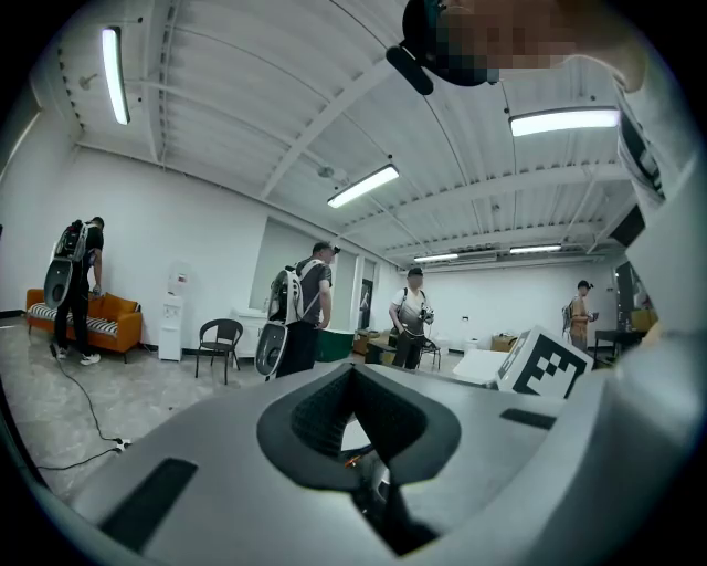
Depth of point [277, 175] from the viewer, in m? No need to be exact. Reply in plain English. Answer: From the viewpoint of this photo, point [277, 175] is 2.1 m away.
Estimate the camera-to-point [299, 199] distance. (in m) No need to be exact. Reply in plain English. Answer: The distance from the camera to point [299, 199] is 2.9 m.
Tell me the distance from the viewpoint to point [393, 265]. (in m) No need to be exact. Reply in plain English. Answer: Point [393, 265] appears at a camera distance of 5.5 m.
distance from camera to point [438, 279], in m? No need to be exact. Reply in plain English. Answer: The distance from the camera to point [438, 279] is 4.9 m.
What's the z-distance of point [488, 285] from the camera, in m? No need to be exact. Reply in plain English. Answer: The z-distance from the camera to point [488, 285] is 3.9 m.
